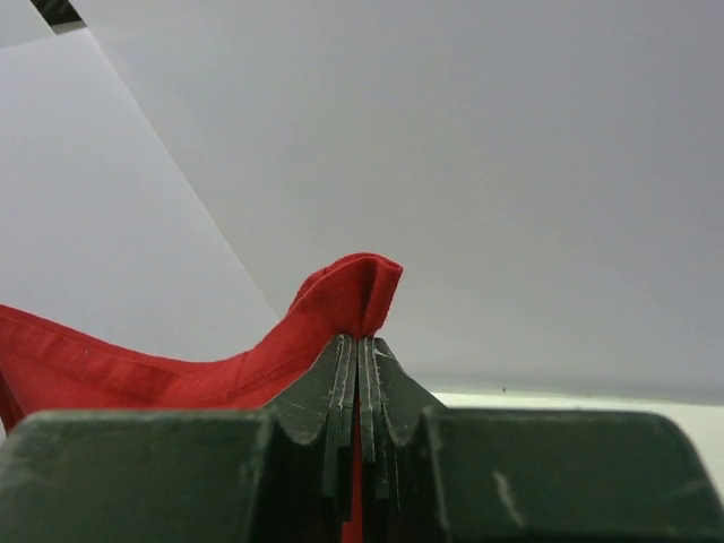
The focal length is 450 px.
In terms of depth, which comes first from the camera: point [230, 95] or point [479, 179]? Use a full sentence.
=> Between point [479, 179] and point [230, 95], the nearer to the camera turns out to be point [479, 179].
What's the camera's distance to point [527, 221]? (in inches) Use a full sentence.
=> Point [527, 221] has a depth from the camera of 25.9 inches.
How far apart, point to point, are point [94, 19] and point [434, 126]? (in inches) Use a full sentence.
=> The vector from point [94, 19] to point [434, 126] has a length of 26.6 inches.
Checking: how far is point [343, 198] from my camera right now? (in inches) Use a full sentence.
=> Measured from the camera, point [343, 198] is 31.4 inches away.
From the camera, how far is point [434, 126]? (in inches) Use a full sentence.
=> In camera coordinates, point [434, 126] has a depth of 25.1 inches.
